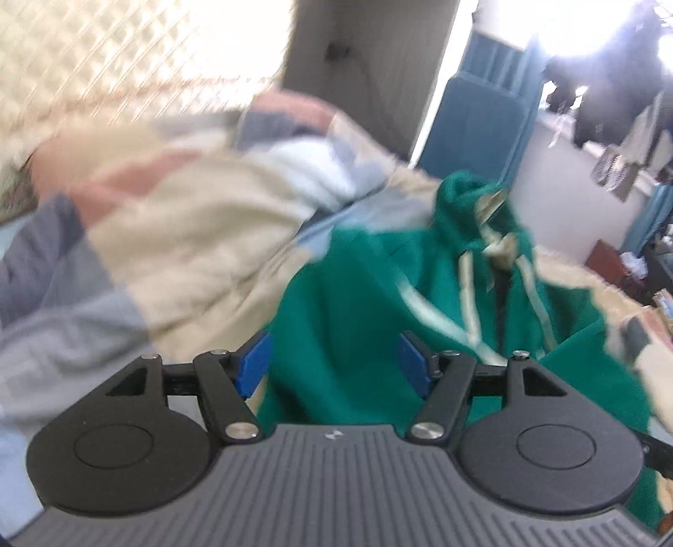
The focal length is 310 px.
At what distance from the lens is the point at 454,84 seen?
1177mm

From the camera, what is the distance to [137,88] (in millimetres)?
491

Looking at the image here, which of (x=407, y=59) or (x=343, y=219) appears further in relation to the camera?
(x=407, y=59)

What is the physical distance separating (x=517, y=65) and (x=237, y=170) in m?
2.288

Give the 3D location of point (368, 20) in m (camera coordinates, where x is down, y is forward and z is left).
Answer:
(-1.186, 1.157, -0.151)

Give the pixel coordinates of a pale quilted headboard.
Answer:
(105, 54)

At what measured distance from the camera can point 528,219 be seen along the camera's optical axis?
218.6cm

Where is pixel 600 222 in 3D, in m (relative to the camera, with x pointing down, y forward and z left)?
(-0.388, 1.895, -2.137)

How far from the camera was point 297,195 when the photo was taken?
15.77 inches

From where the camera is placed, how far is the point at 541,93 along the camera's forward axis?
1.608 meters

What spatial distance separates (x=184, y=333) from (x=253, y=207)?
16.0 cm

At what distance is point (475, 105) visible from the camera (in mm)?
1173

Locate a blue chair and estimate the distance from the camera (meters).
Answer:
(475, 122), 1.203 meters

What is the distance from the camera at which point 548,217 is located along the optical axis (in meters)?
2.098

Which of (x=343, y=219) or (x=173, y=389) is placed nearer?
(x=173, y=389)

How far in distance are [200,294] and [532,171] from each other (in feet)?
8.111

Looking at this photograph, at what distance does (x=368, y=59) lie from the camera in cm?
126.4

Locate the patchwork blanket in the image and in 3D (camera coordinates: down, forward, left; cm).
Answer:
[177, 236], at (-3.5, 29.4, 16.3)

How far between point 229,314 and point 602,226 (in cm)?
280.6

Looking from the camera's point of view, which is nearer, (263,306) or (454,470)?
(454,470)
